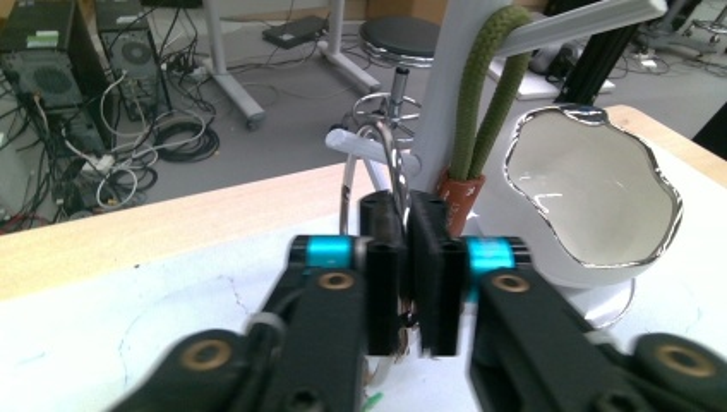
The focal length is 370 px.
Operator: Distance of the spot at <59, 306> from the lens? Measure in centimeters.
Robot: 23.6 centimeters
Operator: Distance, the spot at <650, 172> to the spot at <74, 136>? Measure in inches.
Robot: 58.8 inches
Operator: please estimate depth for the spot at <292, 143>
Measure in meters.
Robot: 1.446 meters
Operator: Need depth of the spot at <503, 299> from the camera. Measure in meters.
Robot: 0.065 meters
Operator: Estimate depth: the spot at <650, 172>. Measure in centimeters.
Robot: 26.8 centimeters
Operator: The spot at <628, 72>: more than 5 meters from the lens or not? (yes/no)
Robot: no
